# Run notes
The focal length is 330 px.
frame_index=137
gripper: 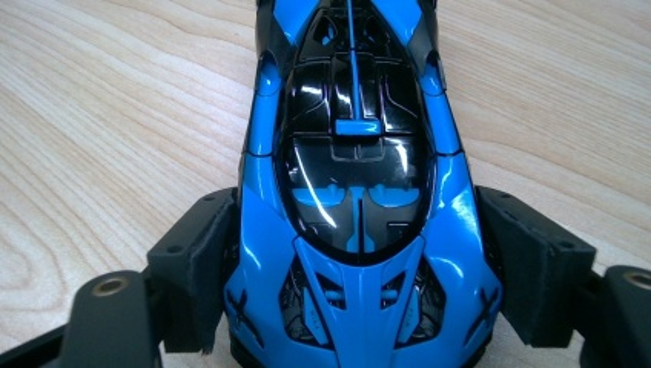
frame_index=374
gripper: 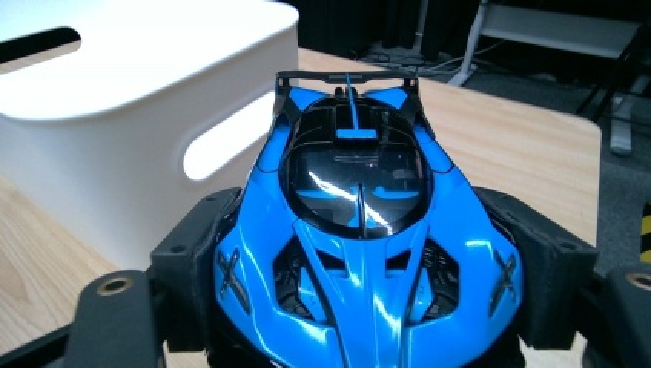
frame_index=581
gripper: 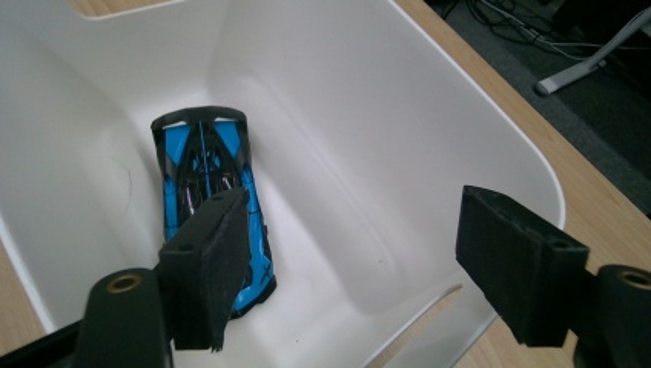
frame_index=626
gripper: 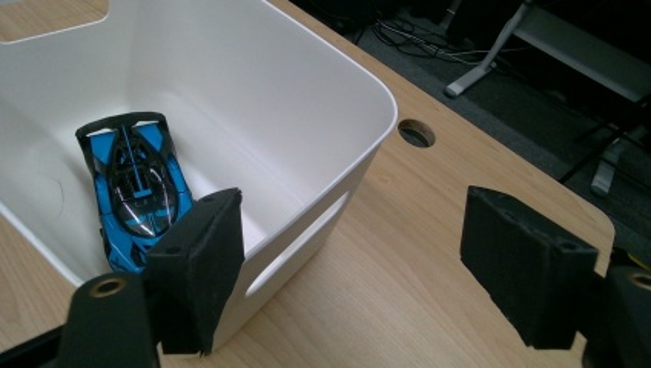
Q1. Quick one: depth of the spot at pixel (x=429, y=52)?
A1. Close to 74.7 in.

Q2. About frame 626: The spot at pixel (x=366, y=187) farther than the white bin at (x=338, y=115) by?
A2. I'd say 3.7 in.

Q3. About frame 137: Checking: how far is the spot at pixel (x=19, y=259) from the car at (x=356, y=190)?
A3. approx 4.4 in

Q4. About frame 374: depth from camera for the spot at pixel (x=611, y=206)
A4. About 46.4 in.

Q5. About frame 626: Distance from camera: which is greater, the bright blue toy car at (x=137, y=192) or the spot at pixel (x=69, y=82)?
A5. The spot at pixel (x=69, y=82), I'd say.

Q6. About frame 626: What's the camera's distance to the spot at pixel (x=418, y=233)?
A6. Maybe 12.8 in.

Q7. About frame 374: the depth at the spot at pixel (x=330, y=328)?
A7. 2.4 in, roughly.

